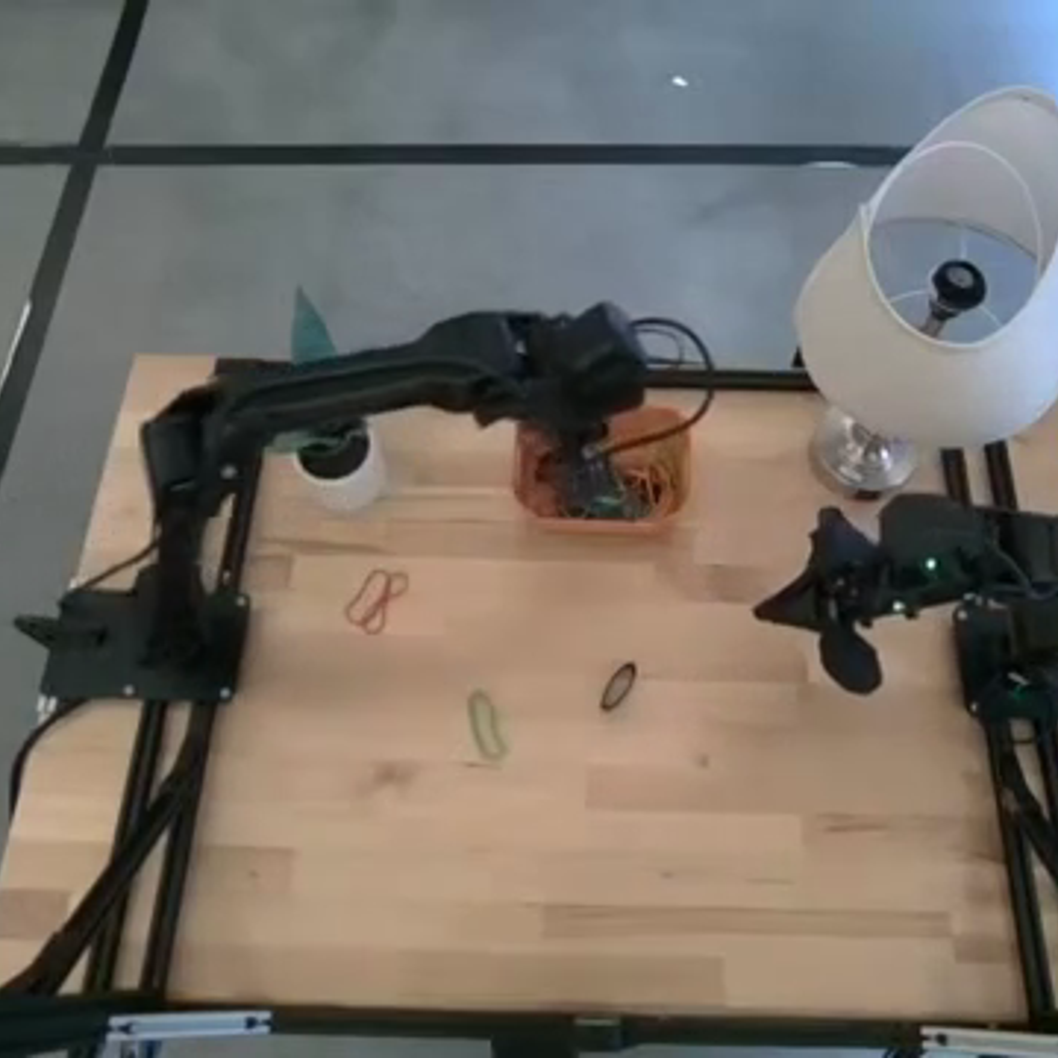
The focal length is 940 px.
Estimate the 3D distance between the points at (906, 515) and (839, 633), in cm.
12.1
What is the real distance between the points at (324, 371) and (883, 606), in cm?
51.5
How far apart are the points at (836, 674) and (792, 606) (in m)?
0.093
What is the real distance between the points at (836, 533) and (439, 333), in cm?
37.5
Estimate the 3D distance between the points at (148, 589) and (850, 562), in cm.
65.6
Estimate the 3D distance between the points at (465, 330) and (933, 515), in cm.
39.9
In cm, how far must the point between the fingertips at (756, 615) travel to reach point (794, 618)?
4.1
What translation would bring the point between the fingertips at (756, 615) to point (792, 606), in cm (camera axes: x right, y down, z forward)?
2.7, -1.1, -3.2
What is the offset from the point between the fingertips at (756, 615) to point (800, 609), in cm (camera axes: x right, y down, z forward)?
3.3, -0.9, -4.2
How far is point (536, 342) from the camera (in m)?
0.764
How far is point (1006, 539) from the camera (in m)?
0.789
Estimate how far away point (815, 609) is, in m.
0.847
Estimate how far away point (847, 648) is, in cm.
80.4
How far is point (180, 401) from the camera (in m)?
0.727
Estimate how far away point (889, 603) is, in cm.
83.1
